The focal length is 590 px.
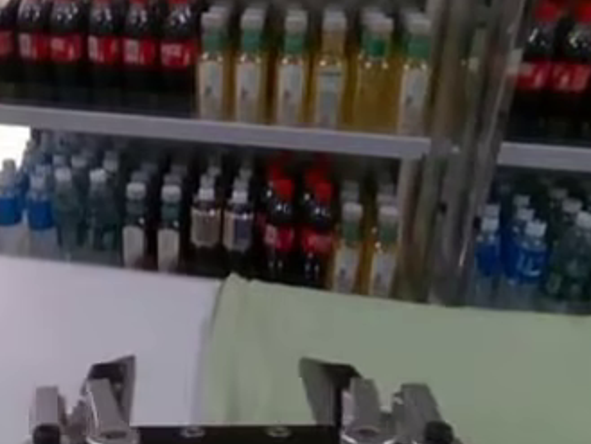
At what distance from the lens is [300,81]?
3.553 ft

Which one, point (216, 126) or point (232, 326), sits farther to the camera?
point (216, 126)

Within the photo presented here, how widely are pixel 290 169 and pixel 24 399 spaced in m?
0.97

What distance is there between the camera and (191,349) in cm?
37.0

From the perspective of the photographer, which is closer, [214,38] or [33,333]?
[33,333]

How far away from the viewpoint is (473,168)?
1.03 m

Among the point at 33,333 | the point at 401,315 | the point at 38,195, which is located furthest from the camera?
the point at 38,195

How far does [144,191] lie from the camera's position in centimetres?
116.7

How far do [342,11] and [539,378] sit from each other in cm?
87.6

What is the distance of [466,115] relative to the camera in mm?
1009

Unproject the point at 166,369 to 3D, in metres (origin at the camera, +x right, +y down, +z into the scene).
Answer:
(-0.078, 0.089, 0.350)

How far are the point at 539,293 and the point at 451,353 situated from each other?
3.025 ft

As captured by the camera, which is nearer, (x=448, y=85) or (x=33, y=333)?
(x=33, y=333)

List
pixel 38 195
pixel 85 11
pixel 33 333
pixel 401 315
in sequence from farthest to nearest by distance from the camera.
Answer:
pixel 38 195 → pixel 85 11 → pixel 401 315 → pixel 33 333

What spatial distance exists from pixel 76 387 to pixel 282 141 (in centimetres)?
81.5

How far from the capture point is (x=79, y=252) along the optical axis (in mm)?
1209

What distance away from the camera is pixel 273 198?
46.06 inches

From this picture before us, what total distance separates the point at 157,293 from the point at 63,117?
0.78 m

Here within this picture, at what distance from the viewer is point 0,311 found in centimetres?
37.7

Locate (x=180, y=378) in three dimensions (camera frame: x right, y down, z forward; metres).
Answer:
(-0.068, 0.093, 0.344)

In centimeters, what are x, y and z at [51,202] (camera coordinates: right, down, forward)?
(-50.8, -4.2, 117.1)

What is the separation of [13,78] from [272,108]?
1.676 ft

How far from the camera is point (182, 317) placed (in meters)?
0.40
